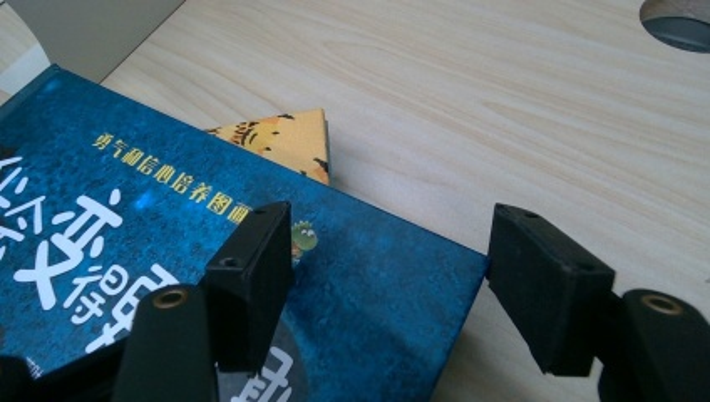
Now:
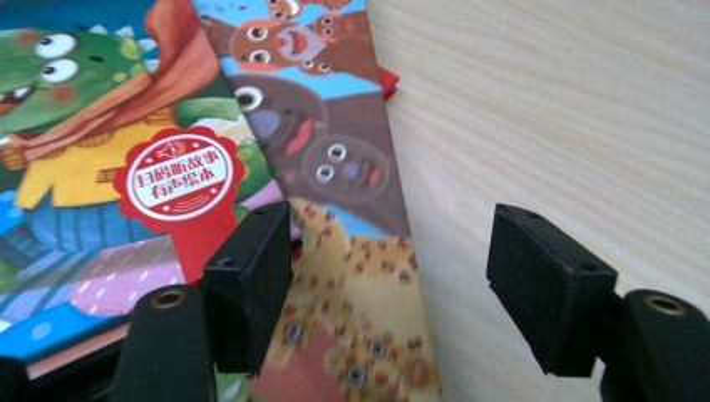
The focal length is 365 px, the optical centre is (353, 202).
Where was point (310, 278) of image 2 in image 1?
moved
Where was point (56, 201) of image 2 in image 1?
out of view
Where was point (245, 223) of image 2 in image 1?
on the gripper
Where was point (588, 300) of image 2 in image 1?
on the gripper
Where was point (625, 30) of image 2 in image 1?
out of view
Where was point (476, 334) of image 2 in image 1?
out of view
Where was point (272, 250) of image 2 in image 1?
on the gripper
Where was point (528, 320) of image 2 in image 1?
on the gripper
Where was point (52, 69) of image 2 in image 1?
out of view
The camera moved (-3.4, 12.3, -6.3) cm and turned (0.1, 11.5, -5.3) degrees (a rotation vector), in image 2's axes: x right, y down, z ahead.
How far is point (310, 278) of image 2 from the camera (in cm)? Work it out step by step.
Same point in image 1: it moved, so can't triangulate
Depth by eye ≈ 10.5 cm
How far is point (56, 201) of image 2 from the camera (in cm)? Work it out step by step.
Same point in image 1: out of view, so can't triangulate
Depth by eye ≈ 9.3 cm
